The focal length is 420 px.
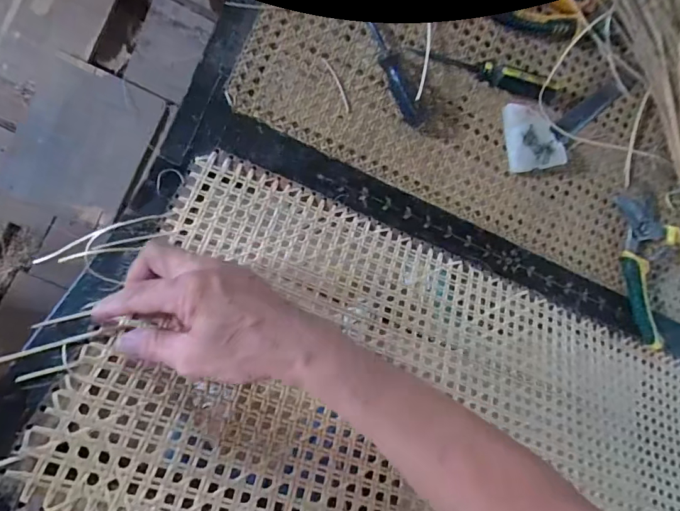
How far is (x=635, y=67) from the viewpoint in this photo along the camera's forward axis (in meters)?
0.478

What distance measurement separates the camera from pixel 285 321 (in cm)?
28.9

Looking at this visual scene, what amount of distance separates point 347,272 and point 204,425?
0.594ft

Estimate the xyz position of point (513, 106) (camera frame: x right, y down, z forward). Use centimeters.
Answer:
(18.0, -15.5, 43.8)

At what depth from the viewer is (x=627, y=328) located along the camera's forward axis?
489mm

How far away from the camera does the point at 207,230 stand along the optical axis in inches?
15.28

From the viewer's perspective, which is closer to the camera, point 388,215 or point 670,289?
point 388,215

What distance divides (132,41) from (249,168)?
95.2cm

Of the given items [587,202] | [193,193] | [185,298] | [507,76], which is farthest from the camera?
[587,202]

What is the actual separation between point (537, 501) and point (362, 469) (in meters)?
0.130

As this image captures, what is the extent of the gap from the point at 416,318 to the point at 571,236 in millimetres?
215

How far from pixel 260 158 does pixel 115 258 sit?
0.524 feet

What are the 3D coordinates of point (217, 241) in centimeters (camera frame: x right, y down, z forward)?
(-11.3, -1.2, 38.5)

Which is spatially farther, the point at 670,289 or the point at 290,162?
the point at 670,289

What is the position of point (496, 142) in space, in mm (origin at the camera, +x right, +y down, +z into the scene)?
(170, -122, 456)

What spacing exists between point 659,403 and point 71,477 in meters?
0.576

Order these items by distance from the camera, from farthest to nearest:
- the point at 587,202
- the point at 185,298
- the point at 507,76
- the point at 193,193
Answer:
the point at 587,202
the point at 507,76
the point at 193,193
the point at 185,298

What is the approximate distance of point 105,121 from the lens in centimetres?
109.0

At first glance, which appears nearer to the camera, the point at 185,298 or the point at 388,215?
the point at 185,298

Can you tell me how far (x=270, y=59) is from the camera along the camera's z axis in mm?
410

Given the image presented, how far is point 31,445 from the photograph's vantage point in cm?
26.8

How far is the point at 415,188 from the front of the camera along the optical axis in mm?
442

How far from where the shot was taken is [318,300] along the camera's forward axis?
388 millimetres
